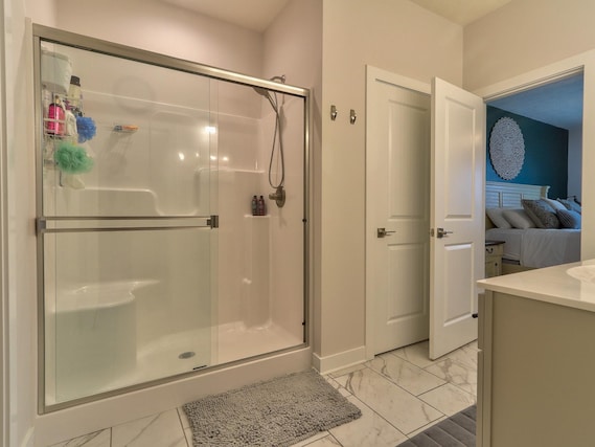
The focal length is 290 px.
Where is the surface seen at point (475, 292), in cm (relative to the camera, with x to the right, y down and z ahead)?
(147, 57, 237)

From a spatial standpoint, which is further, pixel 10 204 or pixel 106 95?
pixel 106 95

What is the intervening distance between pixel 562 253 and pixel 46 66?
4578 mm

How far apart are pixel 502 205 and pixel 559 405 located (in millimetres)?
4406

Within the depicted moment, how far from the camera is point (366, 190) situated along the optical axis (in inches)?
80.6

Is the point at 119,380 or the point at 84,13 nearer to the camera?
the point at 119,380

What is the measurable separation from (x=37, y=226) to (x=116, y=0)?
6.01ft

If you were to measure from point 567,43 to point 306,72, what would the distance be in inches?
70.3

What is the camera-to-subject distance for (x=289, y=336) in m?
2.22

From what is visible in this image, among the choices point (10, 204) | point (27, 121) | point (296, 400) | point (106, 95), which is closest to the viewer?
point (10, 204)

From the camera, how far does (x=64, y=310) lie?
157cm

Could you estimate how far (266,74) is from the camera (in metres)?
2.71

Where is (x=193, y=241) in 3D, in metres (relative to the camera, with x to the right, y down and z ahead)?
(-0.72, 0.12, 2.09)

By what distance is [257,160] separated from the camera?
2721mm

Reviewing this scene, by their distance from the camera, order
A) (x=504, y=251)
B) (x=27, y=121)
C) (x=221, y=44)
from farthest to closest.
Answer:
(x=504, y=251), (x=221, y=44), (x=27, y=121)

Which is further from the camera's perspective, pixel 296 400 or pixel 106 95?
pixel 106 95

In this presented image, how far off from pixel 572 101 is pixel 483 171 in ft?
10.4

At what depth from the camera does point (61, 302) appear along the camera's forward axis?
1.55m

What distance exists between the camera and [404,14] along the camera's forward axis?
7.22 ft

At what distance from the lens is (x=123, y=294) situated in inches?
76.5

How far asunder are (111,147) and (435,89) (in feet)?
7.42

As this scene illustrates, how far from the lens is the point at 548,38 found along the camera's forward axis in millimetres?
2012

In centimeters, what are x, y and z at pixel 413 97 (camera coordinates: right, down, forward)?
(92, -99, 228)
